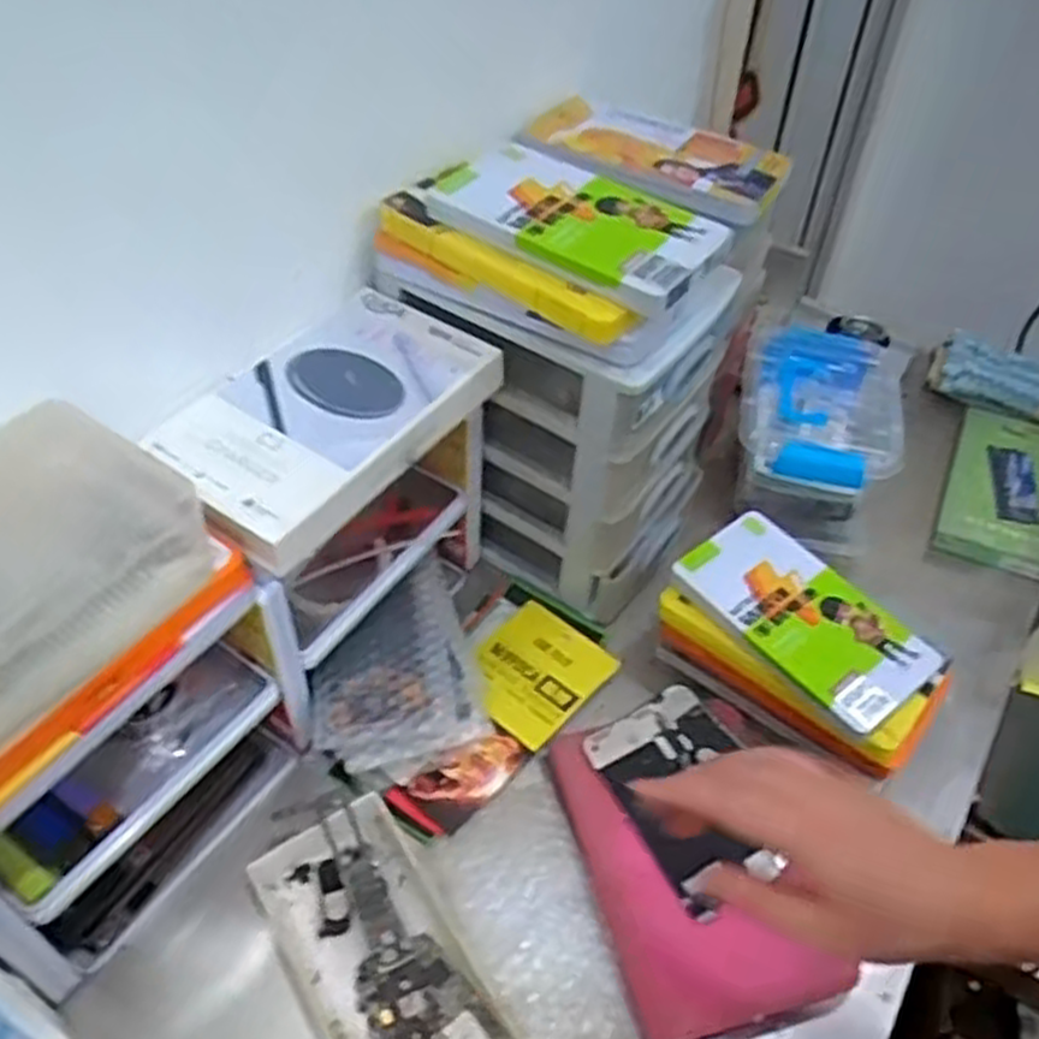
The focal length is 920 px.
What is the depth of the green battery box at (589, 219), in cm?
58.5
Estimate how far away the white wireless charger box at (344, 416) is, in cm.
57.7
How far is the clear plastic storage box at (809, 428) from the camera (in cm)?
81.4
